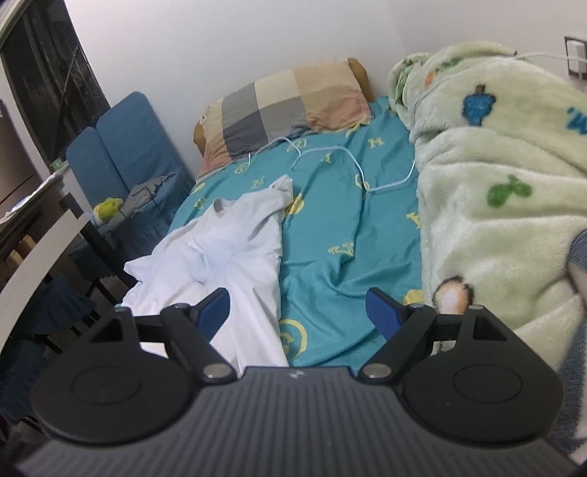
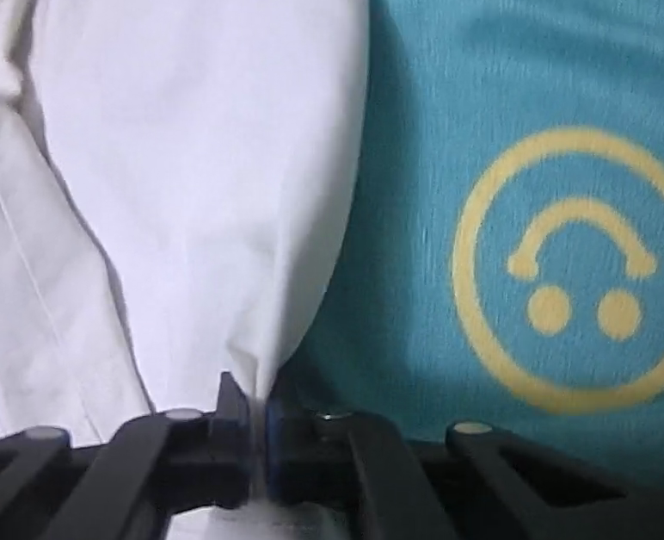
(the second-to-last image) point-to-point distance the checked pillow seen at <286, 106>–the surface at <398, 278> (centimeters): 82.9
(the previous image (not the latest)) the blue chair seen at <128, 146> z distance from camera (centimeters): 122.6
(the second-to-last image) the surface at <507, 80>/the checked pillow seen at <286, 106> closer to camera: surface at <507, 80>
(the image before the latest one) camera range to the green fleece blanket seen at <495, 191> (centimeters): 18.6
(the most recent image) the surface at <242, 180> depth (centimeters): 17.2
